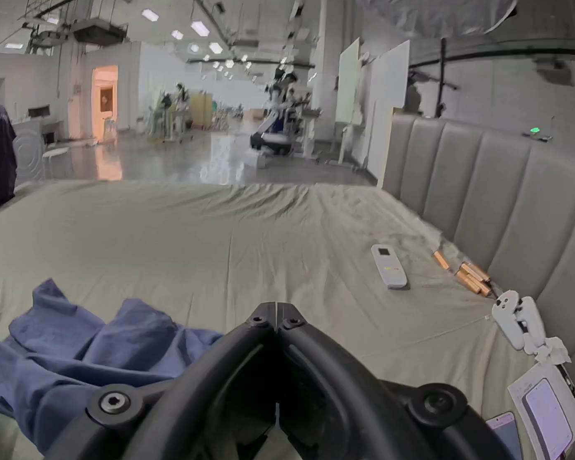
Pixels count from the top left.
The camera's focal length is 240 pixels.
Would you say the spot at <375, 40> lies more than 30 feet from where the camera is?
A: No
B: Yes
A
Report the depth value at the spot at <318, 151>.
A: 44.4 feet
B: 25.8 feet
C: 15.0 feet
C
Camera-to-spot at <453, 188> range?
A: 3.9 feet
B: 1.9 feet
B
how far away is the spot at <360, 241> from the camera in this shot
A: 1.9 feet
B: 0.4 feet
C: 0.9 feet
A
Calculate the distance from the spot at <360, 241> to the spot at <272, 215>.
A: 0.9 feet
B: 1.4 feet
A
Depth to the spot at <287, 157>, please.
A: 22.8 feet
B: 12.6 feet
B
